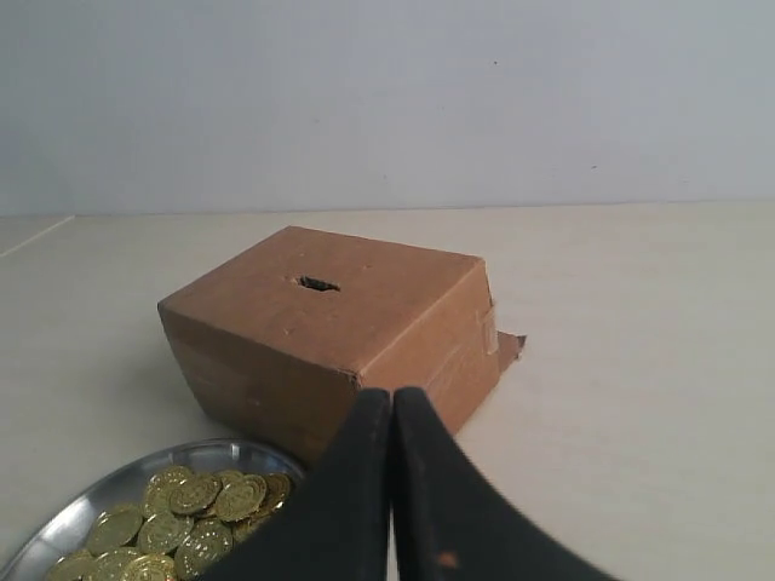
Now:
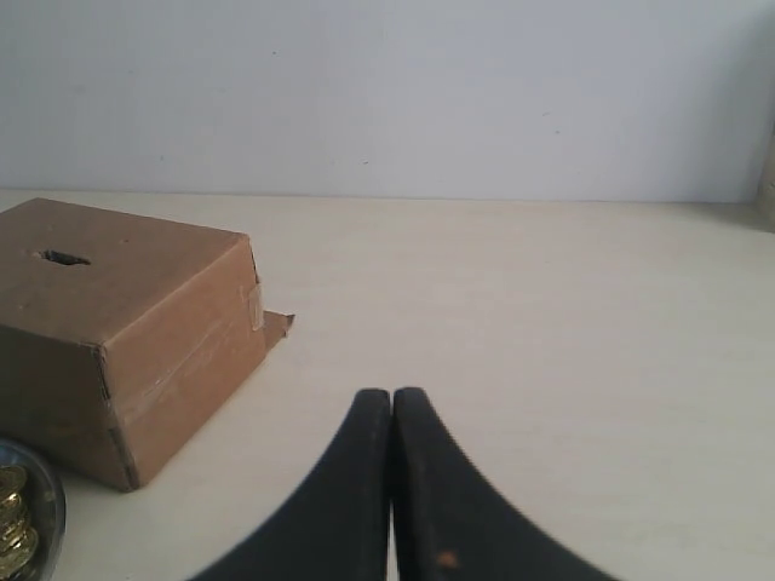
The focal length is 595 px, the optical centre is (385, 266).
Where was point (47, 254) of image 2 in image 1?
[303, 281]
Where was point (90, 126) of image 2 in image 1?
[324, 152]
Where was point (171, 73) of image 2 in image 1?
[395, 96]
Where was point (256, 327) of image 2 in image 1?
[490, 351]
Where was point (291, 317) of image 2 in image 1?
[522, 339]
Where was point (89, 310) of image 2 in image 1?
[343, 337]
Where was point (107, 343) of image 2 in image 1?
[362, 371]
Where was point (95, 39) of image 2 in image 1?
[328, 72]
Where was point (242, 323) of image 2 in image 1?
[478, 347]
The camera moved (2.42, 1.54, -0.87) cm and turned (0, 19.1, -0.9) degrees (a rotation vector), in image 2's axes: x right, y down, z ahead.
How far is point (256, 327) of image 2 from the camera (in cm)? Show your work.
Same point in image 1: (490, 351)
Lens distortion: small
Corrected for the turn = (490, 351) rotated by (0, -19.1, 0.9) degrees = (288, 351)
Parallax in x = 288 - 256 = 32 px
Pixels from centre = 288 - 385 = -97 px
Depth = (focal length * move right - pixels from centre * move ahead) / parallax = (595 * 2.42 - (-97) * (-0.87)) / 32 = (1439.9 - 84.39) / 32 = 1355.51 / 32 = 42.4 cm
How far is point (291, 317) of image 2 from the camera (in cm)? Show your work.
Same point in image 1: (522, 339)
Lens distortion: small
Corrected for the turn = (522, 339) rotated by (0, -19.1, 0.9) degrees = (320, 338)
Parallax in x = 320 - 291 = 29 px
Pixels from centre = 320 - 385 = -65 px
Depth = (focal length * move right - pixels from centre * move ahead) / parallax = (595 * 2.42 - (-65) * (-0.87)) / 29 = (1439.9 - 56.55) / 29 = 1383.35 / 29 = 47.7 cm
